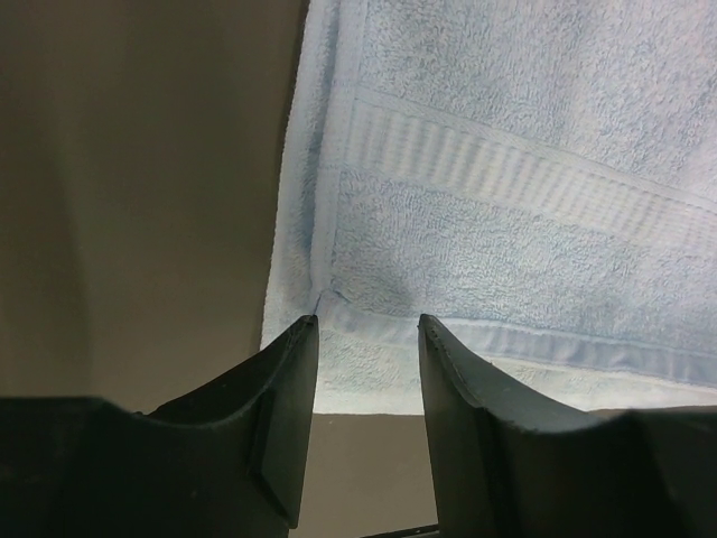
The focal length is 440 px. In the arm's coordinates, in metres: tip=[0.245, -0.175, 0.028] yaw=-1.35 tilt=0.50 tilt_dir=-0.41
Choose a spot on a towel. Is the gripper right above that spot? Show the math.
Towel: at (499, 167)
Spot straight below the gripper: (353, 302)
Gap right in the image ≈ 0.051 m
Gap up in the image ≈ 0.048 m
Image right, in the arm's axes = (cos(yaw), sin(yaw)) = (cos(-1.35), sin(-1.35)) = (0.219, -0.976)
Image up, in the arm's axes = (-sin(yaw), cos(yaw)) = (0.976, 0.219)
Move = gap right × image right + gap up × image up = 0.051 × (0.219, -0.976) + 0.048 × (0.976, 0.219) = (0.058, -0.039) m
Target = tip + move = (0.245, -0.175) + (0.058, -0.039) = (0.303, -0.214) m
Length of the move = √(0.058² + (-0.039)²) = 0.070 m
Lined up (within 0.02 m)? 0.070 ≥ 0.02, so no
